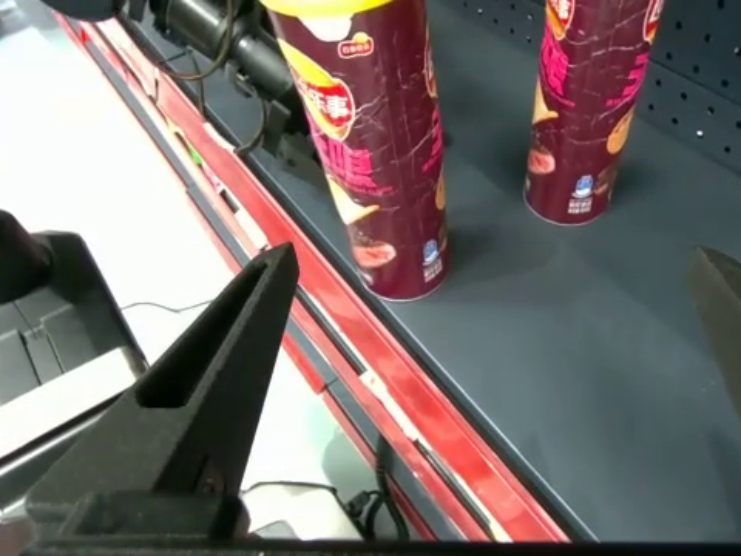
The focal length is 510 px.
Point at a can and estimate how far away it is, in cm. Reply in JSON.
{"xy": [354, 44], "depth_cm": 18.5}
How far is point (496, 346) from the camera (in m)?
0.311
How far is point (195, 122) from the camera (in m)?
0.477
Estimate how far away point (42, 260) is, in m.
0.525
